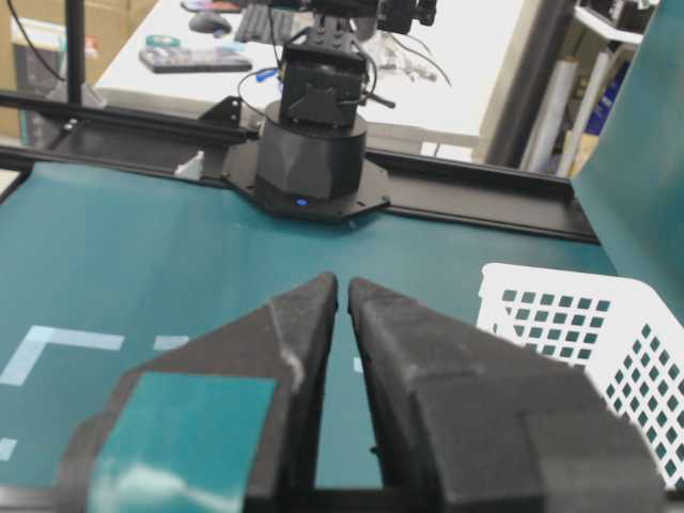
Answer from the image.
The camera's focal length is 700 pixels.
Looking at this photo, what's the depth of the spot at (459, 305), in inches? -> 27.2
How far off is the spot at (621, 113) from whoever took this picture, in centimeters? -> 86.7
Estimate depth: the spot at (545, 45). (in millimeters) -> 2530
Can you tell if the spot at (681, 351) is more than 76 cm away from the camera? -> nope
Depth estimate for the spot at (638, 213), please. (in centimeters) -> 78.1
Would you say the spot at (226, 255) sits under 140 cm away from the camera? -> yep
